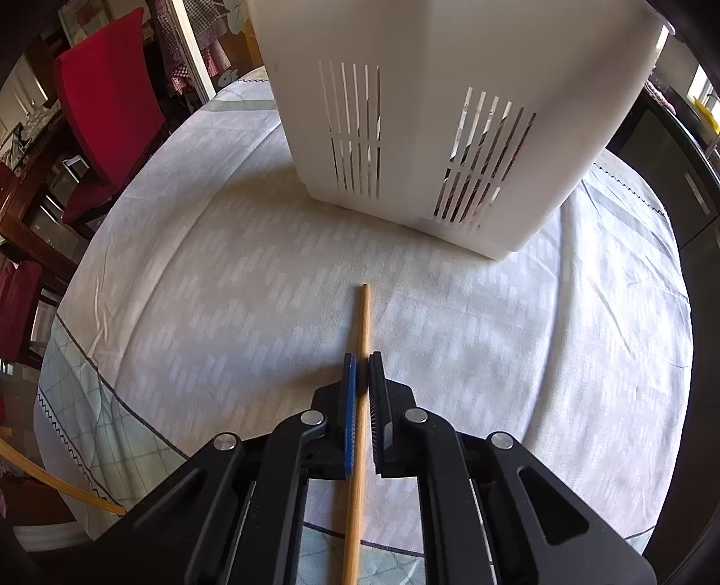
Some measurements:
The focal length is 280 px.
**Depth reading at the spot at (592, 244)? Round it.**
15 centimeters

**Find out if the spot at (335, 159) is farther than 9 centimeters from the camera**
yes

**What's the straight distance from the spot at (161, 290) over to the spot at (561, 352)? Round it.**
25 centimeters

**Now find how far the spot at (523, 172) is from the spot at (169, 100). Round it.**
207 centimeters

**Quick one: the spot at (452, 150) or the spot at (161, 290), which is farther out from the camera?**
the spot at (161, 290)

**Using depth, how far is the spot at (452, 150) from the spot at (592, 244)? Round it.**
15 centimeters

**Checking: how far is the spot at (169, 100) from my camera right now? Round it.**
113 centimeters

